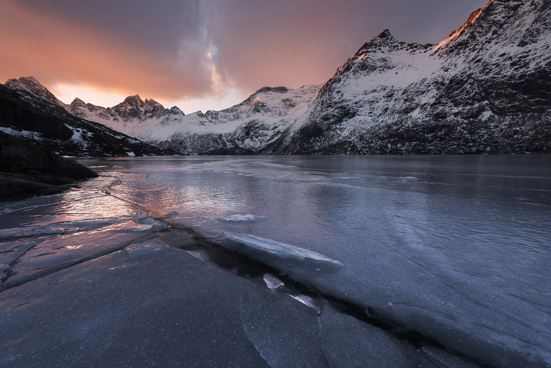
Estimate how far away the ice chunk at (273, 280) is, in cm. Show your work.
Opposite edges: (265, 273), (283, 285)
Actual size ≈ 36.3 cm
Size in pixels = √((283 − 265)² + (285 − 273)²) = 22 px
Focal length ≈ 210 px
Depth = focal length × actual size / size in pixels = 210 × 36.3 / 22 = 346.5 cm
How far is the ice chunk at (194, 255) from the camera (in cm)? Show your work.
Opposite edges: (186, 251), (205, 260)
Actual size ≈ 44.4 cm
Size in pixels = √((205 − 186)² + (260 − 251)²) = 21 px
Depth = focal length × actual size / size in pixels = 210 × 44.4 / 21 = 444.0 cm
